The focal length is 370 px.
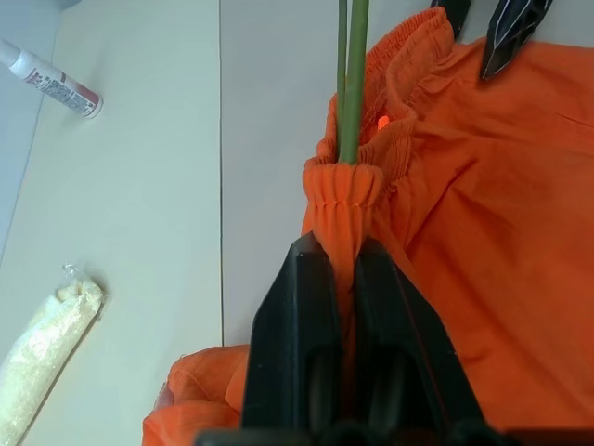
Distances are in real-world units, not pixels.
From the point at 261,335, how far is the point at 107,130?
0.53 m

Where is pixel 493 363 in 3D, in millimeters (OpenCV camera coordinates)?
(97, 69, 181)

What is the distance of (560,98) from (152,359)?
36.3 centimetres

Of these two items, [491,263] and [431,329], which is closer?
[431,329]

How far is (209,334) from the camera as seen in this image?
0.31 m

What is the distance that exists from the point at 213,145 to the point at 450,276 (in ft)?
0.89

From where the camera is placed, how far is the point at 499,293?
19.0 cm

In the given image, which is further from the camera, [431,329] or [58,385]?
[58,385]

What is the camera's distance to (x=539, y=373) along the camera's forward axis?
17.1 centimetres

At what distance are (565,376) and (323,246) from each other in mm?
161

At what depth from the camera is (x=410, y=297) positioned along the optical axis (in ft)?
0.23

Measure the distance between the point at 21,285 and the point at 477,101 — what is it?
0.56 metres

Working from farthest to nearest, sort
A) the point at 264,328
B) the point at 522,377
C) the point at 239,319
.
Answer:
the point at 239,319
the point at 522,377
the point at 264,328

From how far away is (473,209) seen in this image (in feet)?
0.69

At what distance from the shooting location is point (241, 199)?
340 mm

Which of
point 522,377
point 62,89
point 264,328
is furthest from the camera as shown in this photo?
point 62,89

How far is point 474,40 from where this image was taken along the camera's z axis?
0.894ft

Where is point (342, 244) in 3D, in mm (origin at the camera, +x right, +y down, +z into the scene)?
(9, 4, 75)

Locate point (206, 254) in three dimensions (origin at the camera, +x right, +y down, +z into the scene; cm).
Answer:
(-8.4, 2.7, 33.8)

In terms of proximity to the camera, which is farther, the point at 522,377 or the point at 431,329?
the point at 522,377

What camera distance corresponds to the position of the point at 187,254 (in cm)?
35.0

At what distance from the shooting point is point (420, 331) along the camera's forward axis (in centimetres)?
6.5

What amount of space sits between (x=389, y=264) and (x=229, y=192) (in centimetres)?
29.2
